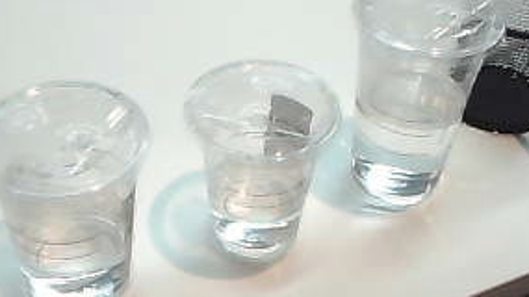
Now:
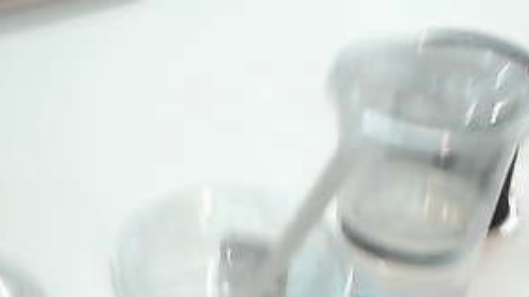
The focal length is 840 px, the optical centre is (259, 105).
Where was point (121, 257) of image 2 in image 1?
[197, 103]
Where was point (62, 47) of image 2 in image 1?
out of view
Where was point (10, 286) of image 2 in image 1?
[123, 110]
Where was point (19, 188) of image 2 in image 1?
[141, 49]
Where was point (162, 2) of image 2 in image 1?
out of view
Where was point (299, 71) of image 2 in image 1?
out of view
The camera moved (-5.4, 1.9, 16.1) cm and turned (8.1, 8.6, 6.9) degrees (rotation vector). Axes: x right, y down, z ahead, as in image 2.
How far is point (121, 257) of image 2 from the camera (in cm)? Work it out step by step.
In image 1: (197, 103)
Lens distortion: small
Without the rotation = (197, 103) rotated by (-8.1, -8.6, -6.9) degrees = (74, 239)
Disparity in x = 74 - 121 = -47 px
Pixels from centre = 74 - 259 = -185 px
Depth = (focal length · move right - pixels from centre · move ahead) / disparity = (840 · (-5.4) - (-185) · 16.1) / (-47) = (-4536 - (-2978.5)) / (-47) = -1557.5 / (-47) = 33.1 cm
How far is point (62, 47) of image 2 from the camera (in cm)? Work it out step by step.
In image 1: out of view, so can't triangulate
Depth by eye ≈ 71.6 cm
